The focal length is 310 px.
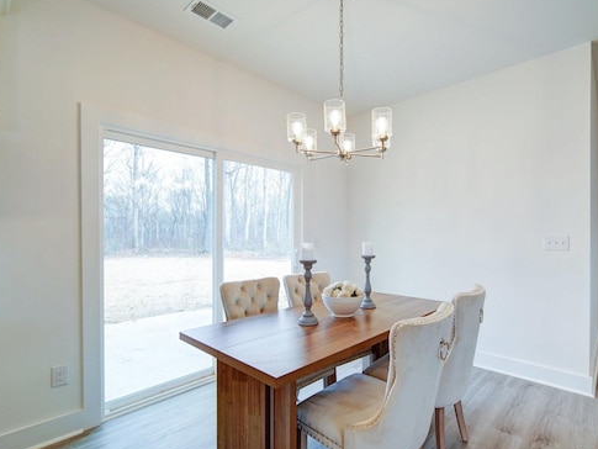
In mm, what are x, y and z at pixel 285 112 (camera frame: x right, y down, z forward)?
(-116, -1230, 3585)

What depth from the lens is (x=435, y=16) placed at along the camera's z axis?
2228mm

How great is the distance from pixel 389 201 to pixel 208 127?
2.15 metres

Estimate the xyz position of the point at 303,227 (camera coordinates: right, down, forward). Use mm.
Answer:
(90, 48, 3706)

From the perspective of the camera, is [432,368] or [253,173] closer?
[432,368]

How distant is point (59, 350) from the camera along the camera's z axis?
7.20 ft

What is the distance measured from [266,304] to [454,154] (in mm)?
2462

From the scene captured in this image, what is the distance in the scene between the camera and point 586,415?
1967mm

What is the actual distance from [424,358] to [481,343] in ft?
7.65

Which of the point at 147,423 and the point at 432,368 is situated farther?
the point at 147,423

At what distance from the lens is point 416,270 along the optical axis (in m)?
3.45

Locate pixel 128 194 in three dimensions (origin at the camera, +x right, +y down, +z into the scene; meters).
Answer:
(-1.27, -0.22, 2.59)

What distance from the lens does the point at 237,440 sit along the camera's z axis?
1.66 meters

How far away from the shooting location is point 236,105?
3156 mm

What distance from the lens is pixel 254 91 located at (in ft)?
10.8

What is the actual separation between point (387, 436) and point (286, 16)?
2677 mm

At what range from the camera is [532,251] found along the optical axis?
2.61 metres

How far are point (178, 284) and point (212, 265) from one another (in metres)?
0.33

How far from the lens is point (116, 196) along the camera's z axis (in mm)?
2535

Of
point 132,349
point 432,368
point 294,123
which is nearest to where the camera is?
point 432,368

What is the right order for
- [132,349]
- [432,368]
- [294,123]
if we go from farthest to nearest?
[132,349] > [294,123] > [432,368]

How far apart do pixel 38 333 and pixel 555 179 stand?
158 inches

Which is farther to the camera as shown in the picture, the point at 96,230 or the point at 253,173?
the point at 253,173
